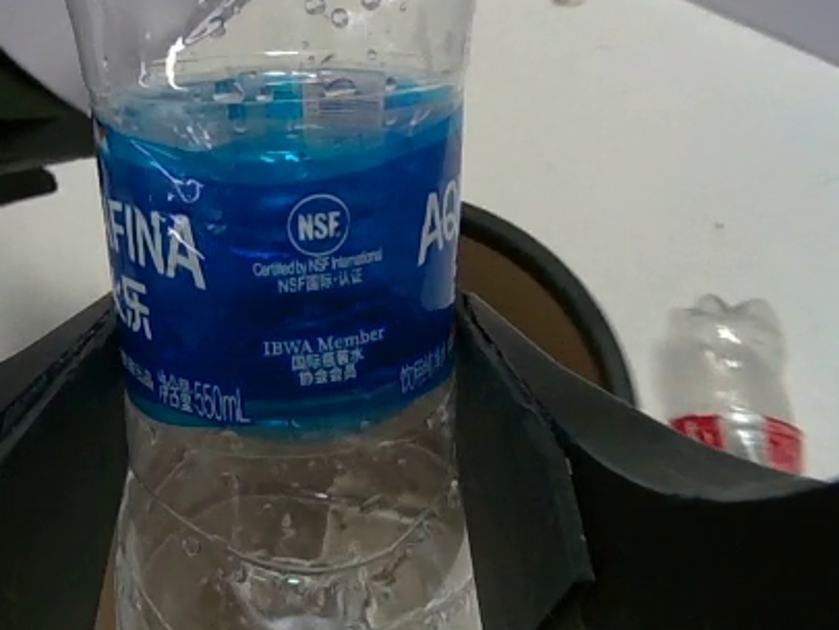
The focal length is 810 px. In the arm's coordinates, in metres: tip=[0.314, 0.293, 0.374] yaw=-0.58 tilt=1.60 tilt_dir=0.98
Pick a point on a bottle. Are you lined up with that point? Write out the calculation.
Bottle: pixel (280, 274)
Where the gripper would land if lowered vertically: (297, 311)
Error right in the image ≈ 0.010 m, after correcting for the viewing angle (in raw pixels, the point is left of the landing spot)
Error up in the image ≈ -0.021 m, after correcting for the viewing angle (in raw pixels, the point is above the landing spot)
Image right, in the arm's axes = (cos(yaw), sin(yaw)) = (cos(-0.58), sin(-0.58)) = (0.836, -0.548)
Image up, in the arm's axes = (-sin(yaw), cos(yaw)) = (0.548, 0.836)
Move = error right * image right + error up * image up = 0.010 * (0.836, -0.548) + (-0.021) * (0.548, 0.836) = (-0.003, -0.023) m
New position = tip + move = (0.314, 0.293) + (-0.003, -0.023) = (0.311, 0.270) m
Length of the move = sqrt((-0.003)^2 + (-0.023)^2) = 0.023 m
Lined up (within 0.02 m)? 0.023 >= 0.02, so no
